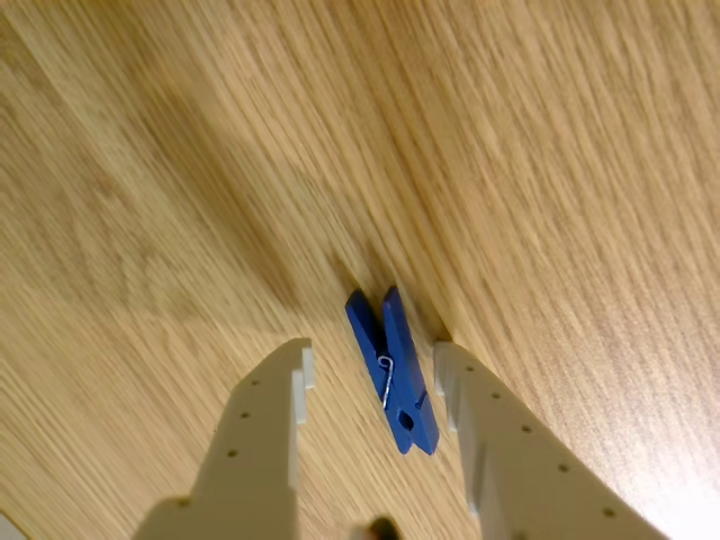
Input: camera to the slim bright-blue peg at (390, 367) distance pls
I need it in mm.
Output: 134 millimeters
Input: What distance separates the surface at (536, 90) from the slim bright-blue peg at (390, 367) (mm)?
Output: 80 millimeters
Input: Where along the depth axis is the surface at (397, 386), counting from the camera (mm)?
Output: 136 millimeters
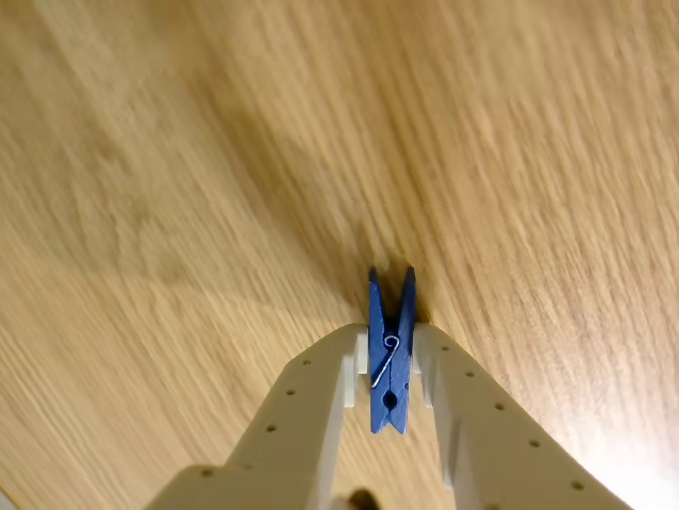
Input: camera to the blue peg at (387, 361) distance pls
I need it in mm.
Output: 128 millimeters
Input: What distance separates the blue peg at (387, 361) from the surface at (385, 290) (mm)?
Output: 19 millimeters
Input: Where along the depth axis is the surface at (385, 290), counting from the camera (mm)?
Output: 131 millimeters
